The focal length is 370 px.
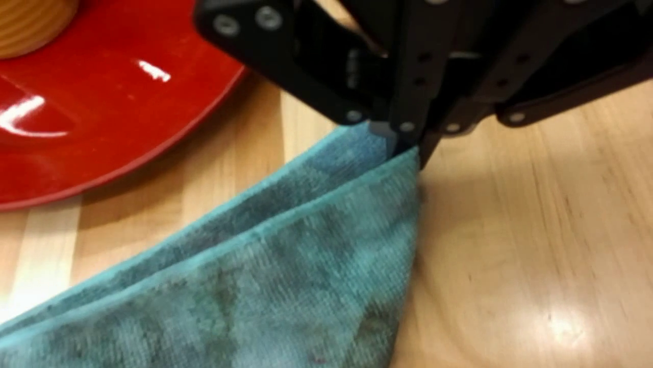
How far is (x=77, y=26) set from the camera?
0.223 metres

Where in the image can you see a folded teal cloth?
(286, 266)

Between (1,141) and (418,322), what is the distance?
0.226 meters

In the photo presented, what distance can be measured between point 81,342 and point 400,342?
125 millimetres

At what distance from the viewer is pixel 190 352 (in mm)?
147

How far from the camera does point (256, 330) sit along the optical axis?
0.480ft

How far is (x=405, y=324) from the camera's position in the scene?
0.145 m

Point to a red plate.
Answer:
[153,127]

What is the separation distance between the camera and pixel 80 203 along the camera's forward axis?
0.596ft

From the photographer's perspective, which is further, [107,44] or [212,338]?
[107,44]

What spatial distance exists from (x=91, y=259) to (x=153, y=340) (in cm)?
5.4

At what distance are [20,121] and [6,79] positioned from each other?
33mm

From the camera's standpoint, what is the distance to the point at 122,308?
0.488 feet

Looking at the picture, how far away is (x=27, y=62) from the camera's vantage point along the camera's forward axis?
21.8 cm

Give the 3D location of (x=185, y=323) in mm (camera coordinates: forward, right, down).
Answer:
(148, -56, 54)

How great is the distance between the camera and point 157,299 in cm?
14.8

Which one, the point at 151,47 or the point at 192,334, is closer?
the point at 192,334

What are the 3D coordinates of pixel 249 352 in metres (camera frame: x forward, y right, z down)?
(0.145, -0.031, 0.065)
